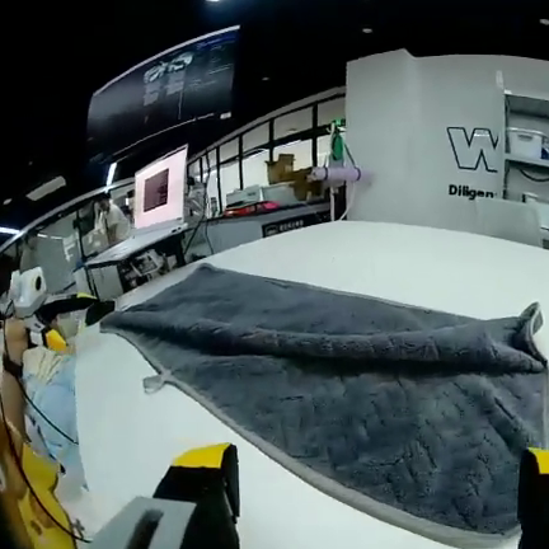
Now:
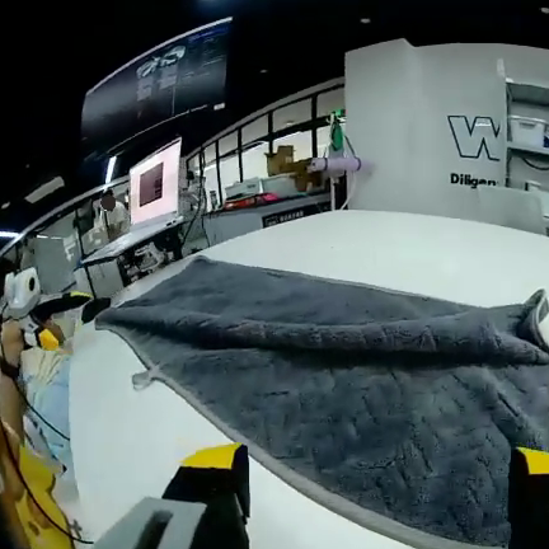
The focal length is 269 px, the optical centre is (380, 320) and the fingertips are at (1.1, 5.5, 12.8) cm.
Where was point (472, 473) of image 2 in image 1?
[472, 469]
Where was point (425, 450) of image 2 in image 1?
[430, 449]
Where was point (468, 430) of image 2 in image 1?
[468, 431]
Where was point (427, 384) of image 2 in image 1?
[430, 390]
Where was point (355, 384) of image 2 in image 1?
[364, 390]
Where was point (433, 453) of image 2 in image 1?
[437, 451]
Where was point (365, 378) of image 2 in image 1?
[373, 384]
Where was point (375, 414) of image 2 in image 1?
[382, 417]
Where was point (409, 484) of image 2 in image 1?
[416, 479]
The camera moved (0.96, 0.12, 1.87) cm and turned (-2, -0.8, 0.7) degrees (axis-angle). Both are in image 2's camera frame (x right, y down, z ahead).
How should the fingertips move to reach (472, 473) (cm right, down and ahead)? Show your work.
In image 1: (472, 469)
Lens distortion: noticeable, but triangulation still works here
Without the rotation = (472, 469) rotated by (2, 0.8, -0.7) degrees = (476, 457)
Disparity in y = 457 − 473 = -16 px
Pixels from centre = 457 − 320 = 137 px
Depth = (focal length × move down − pixels from centre × move ahead) ÷ disparity = (269 × 0.12 − 137 × 1.87) ÷ (-16) = (32.28 − 256.19) ÷ (-16) = -223.91 ÷ (-16) = 14.0 cm
Right of the camera ≈ 5.7 cm
Down from the camera ≈ 9.5 cm
From the fingertips = (right, down, depth) − fingertips = (5.7, 9.5, 14.0) − (1.1, 5.5, 12.8) = (4.6, 4.0, 1.2) cm
If I closed now, would that point be between the fingertips? no
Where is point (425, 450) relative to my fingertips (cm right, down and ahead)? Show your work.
In image 1: (430, 449)
Lens distortion: noticeable, but triangulation still works here
Without the rotation = (430, 449) rotated by (2, 0.8, -0.7) degrees = (435, 437)
Disparity in y = 437 − 450 = -13 px
Pixels from centre = 437 − 320 = 117 px
Depth = (focal length × move down − pixels from centre × move ahead) ÷ disparity = (269 × 0.12 − 117 × 1.87) ÷ (-13) = (32.28 − 218.79) ÷ (-13) = -186.51 ÷ (-13) = 14.3 cm
Right of the camera ≈ 2.6 cm
Down from the camera ≈ 7.6 cm
From the fingertips = (right, down, depth) − fingertips = (2.6, 7.6, 14.3) − (1.1, 5.5, 12.8) = (1.5, 2.1, 1.5) cm
If I closed now, would that point be between the fingertips? no
